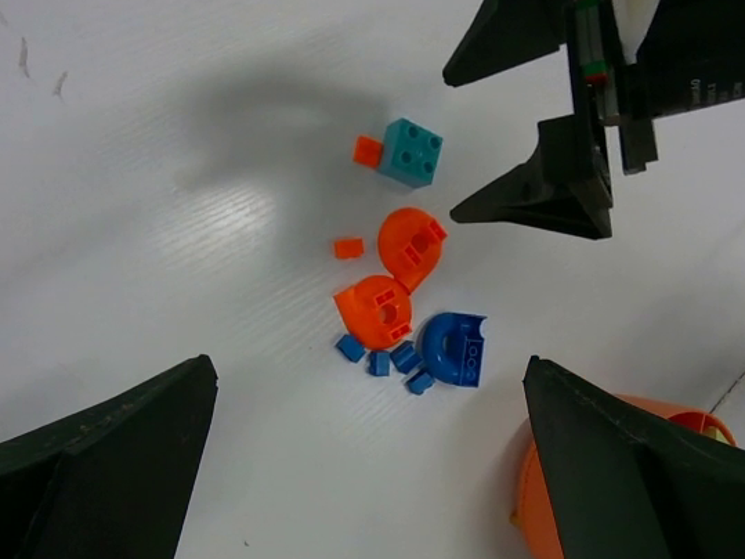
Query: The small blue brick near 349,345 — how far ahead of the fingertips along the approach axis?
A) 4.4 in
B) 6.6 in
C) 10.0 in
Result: A) 4.4 in
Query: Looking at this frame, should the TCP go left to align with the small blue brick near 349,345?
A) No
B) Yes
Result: B) Yes
